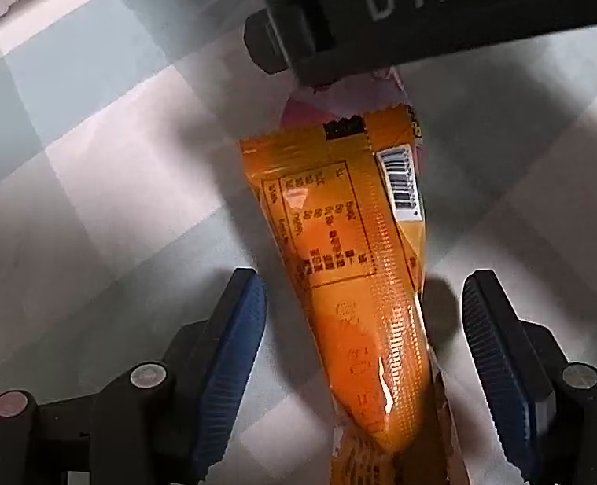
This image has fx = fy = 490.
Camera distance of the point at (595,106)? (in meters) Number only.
0.181
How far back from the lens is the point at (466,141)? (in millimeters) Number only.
171
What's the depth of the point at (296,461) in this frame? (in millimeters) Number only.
136
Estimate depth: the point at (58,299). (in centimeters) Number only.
14.9
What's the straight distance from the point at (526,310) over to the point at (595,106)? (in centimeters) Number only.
10.4
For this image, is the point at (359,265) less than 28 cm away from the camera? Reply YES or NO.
YES
